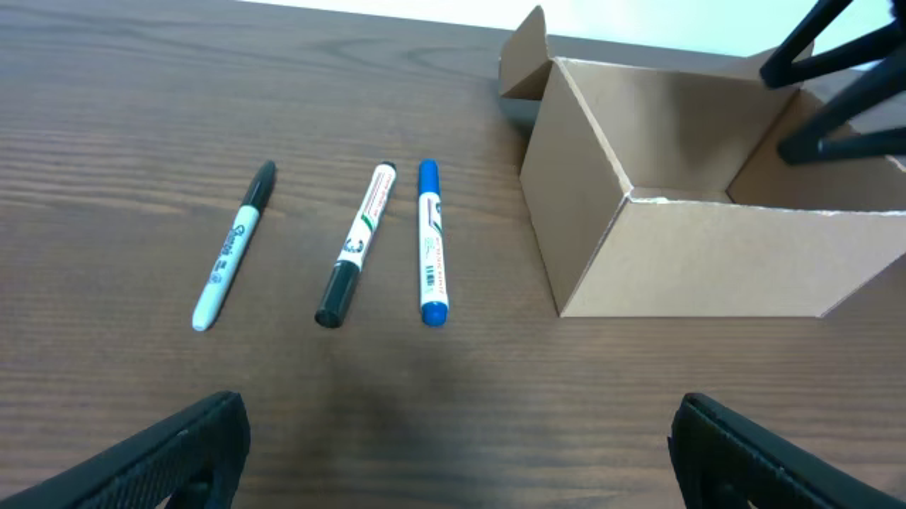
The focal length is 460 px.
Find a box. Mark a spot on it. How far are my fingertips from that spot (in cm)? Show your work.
Where the fingertips would meet: at (451, 417), depth ≈ 9.5 cm
Box: at (690, 228), depth ≈ 22.1 cm
Ahead = object depth − fingertip depth = 22.1 − 9.5 = 12.6 cm
Right of the fingertips ≈ 11.4 cm
Down from the fingertips ≈ -4.7 cm
Total distance = √(ahead² + right² + down²) = √(12.6² + 11.4² + (-4.7)²) = 17.6 cm
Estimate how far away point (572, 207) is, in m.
0.266
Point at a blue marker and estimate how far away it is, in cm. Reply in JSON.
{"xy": [435, 303], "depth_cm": 25.6}
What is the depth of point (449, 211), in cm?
33.1
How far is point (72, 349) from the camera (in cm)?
22.5
